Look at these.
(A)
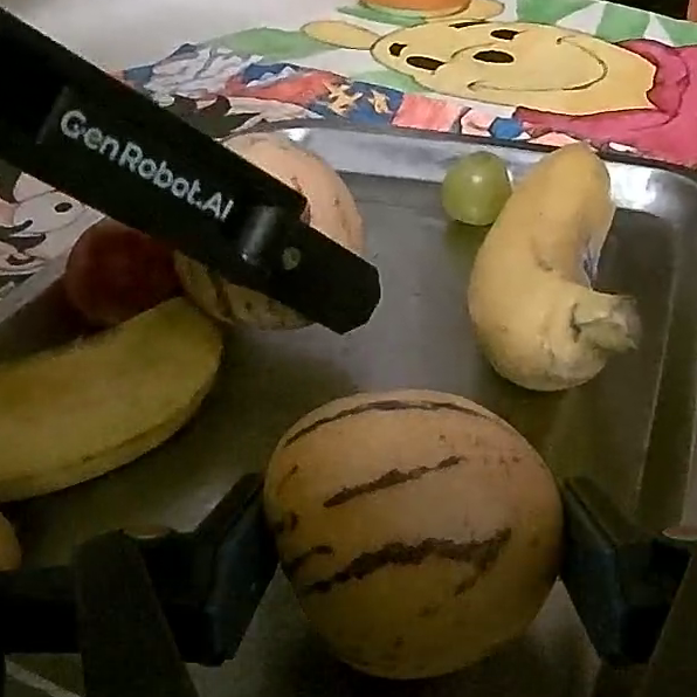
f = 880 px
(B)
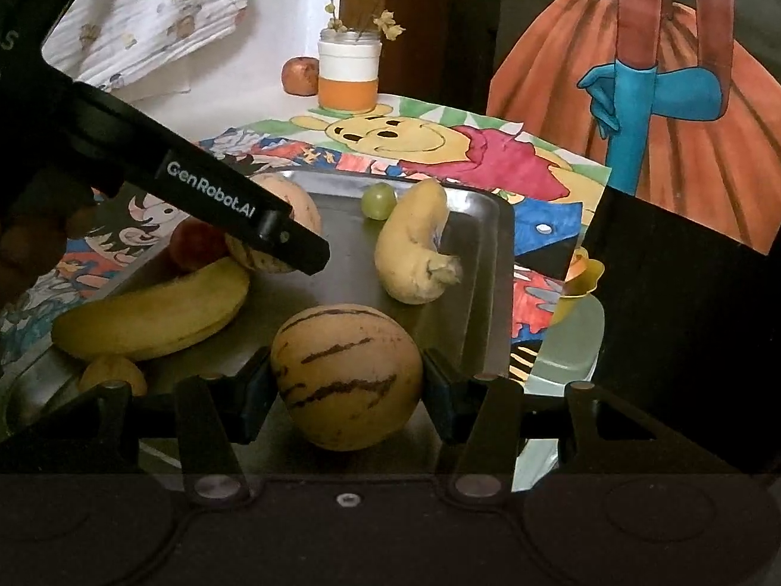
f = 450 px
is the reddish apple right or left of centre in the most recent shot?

left

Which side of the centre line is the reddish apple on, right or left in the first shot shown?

left

